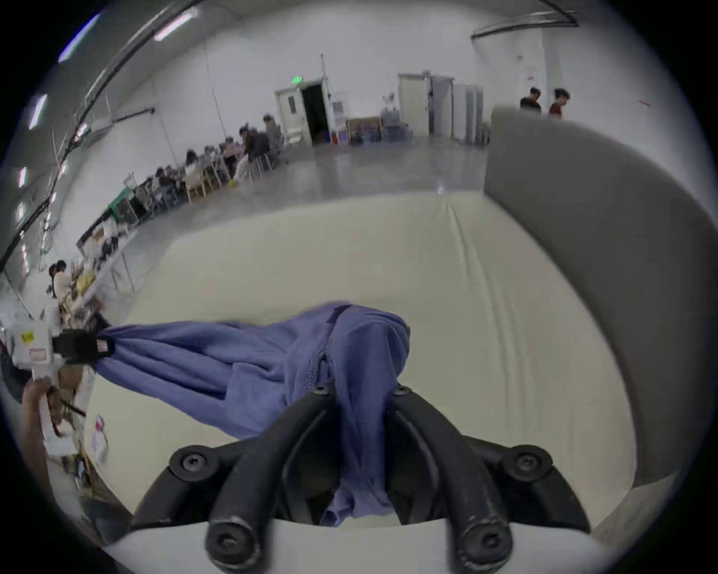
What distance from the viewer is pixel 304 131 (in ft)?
16.726

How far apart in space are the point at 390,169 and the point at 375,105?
141.08 inches

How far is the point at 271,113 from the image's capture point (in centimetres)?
452.2

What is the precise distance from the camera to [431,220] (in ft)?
2.670

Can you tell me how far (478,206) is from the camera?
880 millimetres

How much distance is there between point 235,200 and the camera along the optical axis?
299.1 cm

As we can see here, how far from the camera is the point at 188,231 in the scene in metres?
2.510

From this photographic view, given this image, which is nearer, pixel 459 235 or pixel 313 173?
pixel 459 235

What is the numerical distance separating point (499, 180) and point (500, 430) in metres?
1.009

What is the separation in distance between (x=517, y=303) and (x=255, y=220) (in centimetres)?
121.6

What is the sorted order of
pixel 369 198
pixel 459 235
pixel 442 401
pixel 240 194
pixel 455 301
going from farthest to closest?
pixel 240 194 → pixel 369 198 → pixel 459 235 → pixel 455 301 → pixel 442 401

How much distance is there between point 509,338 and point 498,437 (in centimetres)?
23.4

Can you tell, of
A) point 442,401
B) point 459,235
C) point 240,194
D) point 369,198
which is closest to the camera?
point 442,401

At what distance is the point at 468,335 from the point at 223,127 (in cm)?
800.8

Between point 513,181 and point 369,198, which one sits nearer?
point 513,181

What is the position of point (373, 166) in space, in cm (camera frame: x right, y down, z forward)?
(25.4, -205.6, 325.4)

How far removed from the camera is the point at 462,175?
277.2 centimetres

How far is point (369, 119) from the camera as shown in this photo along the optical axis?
15.062 ft

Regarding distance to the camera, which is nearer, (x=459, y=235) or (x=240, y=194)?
(x=459, y=235)

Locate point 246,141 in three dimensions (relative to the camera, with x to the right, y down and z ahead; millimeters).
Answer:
(-2320, -3020, 3336)

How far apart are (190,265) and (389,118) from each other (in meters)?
5.964

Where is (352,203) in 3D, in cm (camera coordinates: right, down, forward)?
(-3.2, -41.7, 100.1)

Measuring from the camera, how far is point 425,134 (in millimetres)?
5261
